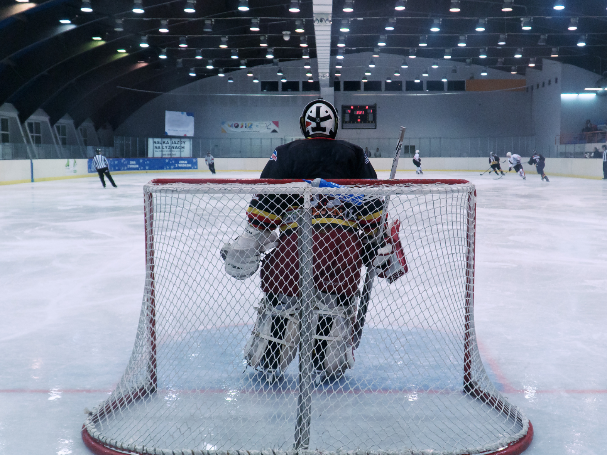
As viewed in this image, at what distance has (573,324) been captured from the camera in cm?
419

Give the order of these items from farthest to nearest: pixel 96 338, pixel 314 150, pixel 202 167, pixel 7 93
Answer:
pixel 202 167 > pixel 7 93 > pixel 96 338 > pixel 314 150

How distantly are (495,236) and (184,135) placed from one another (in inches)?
1276

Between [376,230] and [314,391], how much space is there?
793 millimetres

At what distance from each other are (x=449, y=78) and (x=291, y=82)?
9.42 meters

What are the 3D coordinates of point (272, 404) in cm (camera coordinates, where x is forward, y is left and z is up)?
(284, 13, -77)

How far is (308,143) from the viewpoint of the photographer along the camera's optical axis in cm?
300

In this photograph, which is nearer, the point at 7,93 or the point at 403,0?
the point at 403,0

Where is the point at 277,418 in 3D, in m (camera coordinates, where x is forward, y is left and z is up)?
(2.70, 0.11, -0.79)

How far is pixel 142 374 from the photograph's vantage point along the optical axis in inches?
114

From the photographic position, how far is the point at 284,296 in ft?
9.45

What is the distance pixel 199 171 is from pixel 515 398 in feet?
113

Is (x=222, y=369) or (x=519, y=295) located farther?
(x=519, y=295)

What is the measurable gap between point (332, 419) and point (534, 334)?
1804 millimetres

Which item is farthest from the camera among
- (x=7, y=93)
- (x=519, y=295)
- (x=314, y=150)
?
(x=7, y=93)

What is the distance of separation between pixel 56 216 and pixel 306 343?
967cm

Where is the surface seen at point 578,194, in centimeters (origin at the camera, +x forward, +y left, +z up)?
(1691, -714, 87)

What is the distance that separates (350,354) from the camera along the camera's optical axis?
311 cm

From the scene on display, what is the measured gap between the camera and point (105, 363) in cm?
342

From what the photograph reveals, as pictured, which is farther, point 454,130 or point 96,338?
point 454,130

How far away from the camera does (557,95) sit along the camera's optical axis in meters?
34.5

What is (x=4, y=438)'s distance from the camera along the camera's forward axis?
98.7 inches

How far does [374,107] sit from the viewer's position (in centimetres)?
3409
